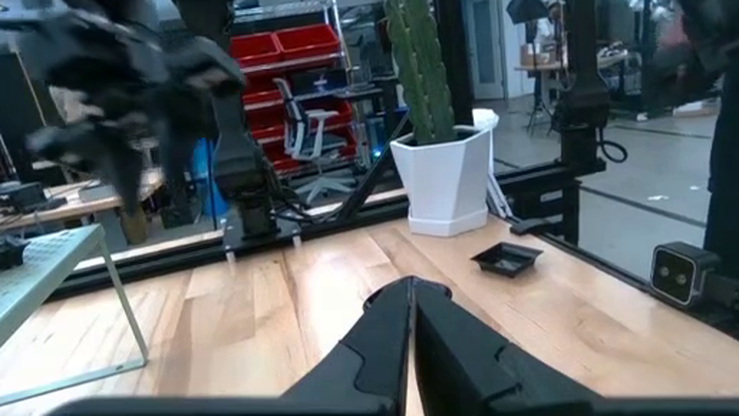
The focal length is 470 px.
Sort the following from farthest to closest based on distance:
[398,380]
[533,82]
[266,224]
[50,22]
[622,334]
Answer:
1. [533,82]
2. [266,224]
3. [622,334]
4. [50,22]
5. [398,380]

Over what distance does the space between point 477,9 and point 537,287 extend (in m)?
4.499

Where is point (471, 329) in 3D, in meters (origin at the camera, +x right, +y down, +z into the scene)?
(0.017, 0.021, 0.079)

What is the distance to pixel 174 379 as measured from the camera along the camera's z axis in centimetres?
43.8

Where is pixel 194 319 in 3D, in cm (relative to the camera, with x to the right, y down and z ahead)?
(-21.1, 13.5, 55.4)

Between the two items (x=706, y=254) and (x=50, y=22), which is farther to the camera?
(x=706, y=254)

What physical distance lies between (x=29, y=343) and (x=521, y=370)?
67.8 cm

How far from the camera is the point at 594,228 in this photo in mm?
2667

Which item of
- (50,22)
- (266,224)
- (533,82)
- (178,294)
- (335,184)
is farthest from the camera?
(533,82)

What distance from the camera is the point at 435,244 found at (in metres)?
0.658

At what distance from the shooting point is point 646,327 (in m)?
0.399

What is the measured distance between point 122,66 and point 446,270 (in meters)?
0.403

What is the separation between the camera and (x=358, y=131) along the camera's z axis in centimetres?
360.2

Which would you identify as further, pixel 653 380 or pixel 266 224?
pixel 266 224

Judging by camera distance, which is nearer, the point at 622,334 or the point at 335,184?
the point at 622,334

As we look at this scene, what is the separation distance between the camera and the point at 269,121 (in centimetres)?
431.2

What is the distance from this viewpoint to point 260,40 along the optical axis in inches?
173.69

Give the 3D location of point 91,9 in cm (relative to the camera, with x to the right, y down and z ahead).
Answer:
(-22.0, -15.7, 37.1)

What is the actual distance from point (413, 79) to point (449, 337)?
23.76 inches

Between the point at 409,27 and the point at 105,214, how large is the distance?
1.639 meters

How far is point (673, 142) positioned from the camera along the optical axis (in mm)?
4178

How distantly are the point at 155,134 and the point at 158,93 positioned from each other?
0.034 m

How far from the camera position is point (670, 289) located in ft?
1.355
